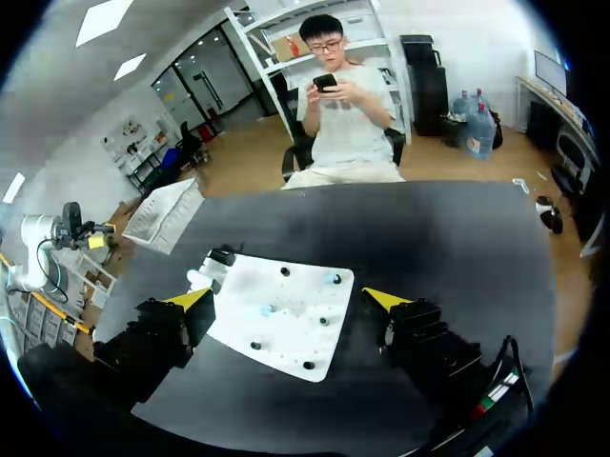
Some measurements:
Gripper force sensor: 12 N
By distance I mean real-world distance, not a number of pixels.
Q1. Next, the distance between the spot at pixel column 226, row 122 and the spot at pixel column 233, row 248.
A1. The Euclidean distance from the spot at pixel column 226, row 122 to the spot at pixel column 233, row 248 measures 462.4 cm.

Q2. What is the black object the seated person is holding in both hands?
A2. It is a phone.

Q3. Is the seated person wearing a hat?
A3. No, the person's head is bare.

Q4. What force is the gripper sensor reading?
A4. The gripper force sensor reads 12 N.

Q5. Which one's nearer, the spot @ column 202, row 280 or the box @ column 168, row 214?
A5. Looking at the spot @ column 202, row 280 and the box @ column 168, row 214, what sits nearer the lens is the spot @ column 202, row 280.

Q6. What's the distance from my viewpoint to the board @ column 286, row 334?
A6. The estimated depth of the board @ column 286, row 334 from the camera is 23.8 cm.

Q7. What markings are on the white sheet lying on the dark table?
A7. Small dark round spots

